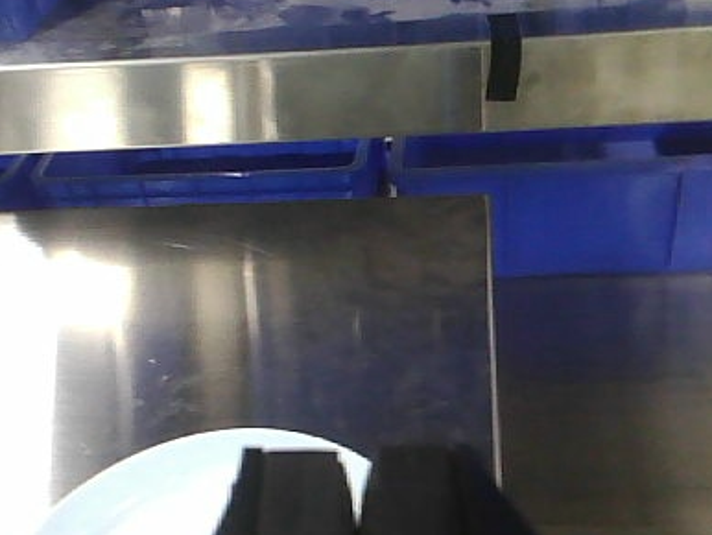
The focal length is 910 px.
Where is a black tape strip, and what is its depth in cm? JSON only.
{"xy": [502, 56], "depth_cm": 50.9}
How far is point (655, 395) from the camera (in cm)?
95.3
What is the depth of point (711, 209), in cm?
103.8
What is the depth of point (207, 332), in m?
0.493
